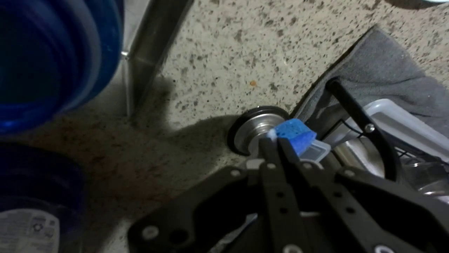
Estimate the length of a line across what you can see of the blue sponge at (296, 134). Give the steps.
Real span ≈ 2.5 cm
Edges: (283, 122), (309, 146)
Apparent span = √((309 - 283)² + (146 - 122)²) = 35 px
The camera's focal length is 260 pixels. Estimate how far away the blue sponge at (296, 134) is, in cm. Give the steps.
Distance = focal length × real span / apparent span = 260 × 2.5 / 35 = 18.6 cm
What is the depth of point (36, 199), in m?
0.221
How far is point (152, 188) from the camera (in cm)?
35.2
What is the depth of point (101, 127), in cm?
26.0
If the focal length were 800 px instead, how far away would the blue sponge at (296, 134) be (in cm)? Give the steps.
Distance = focal length × real span / apparent span = 800 × 2.5 / 35 = 57.1 cm
